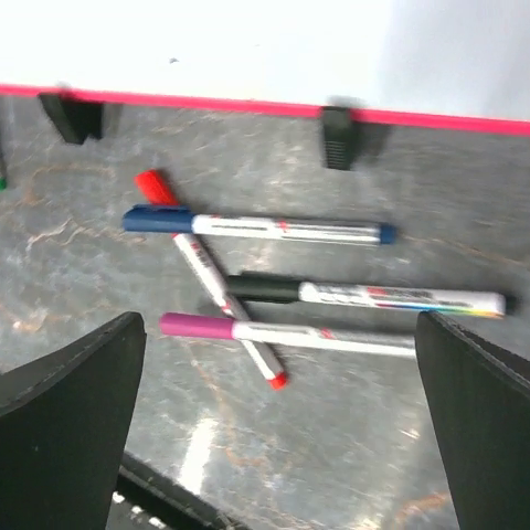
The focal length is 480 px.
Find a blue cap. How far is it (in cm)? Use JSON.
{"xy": [149, 218], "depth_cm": 25.7}
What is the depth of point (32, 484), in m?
0.08
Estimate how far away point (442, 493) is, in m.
0.24
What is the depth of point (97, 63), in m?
0.23
